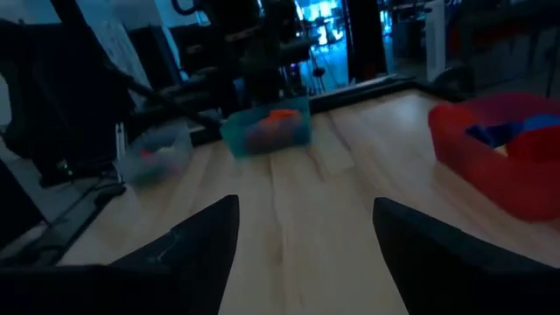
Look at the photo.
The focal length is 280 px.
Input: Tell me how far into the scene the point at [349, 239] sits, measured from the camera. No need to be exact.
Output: It's about 0.31 m away.
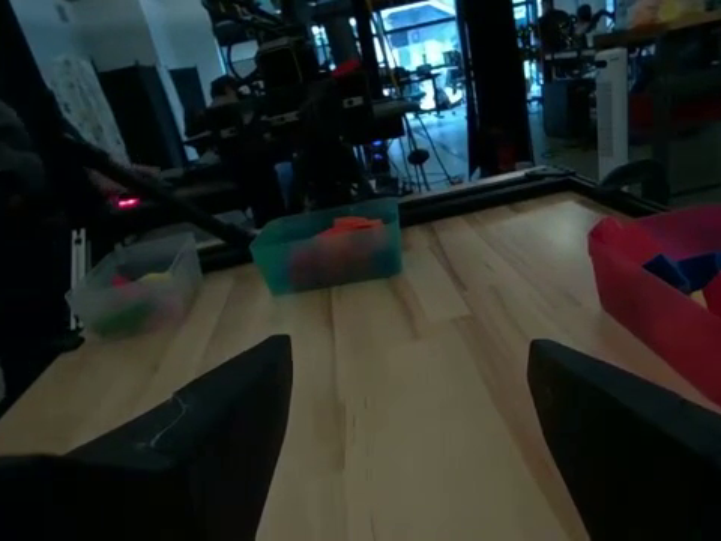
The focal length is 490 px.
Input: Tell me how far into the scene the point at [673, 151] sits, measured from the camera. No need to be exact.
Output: It's about 2.98 m away.
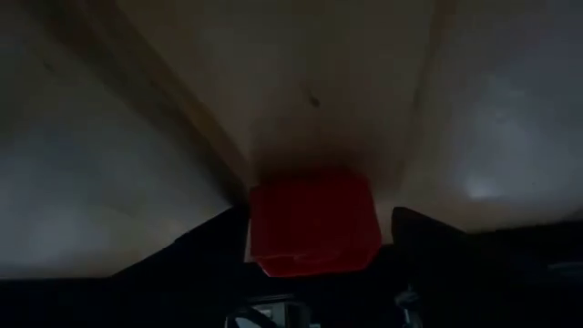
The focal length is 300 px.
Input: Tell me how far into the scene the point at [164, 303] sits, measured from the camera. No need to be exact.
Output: It's about 0.05 m away.
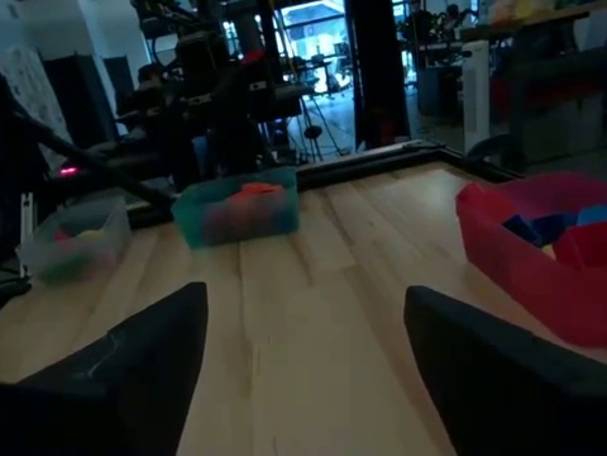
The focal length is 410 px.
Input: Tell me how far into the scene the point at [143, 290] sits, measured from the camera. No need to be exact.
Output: It's about 0.50 m away.
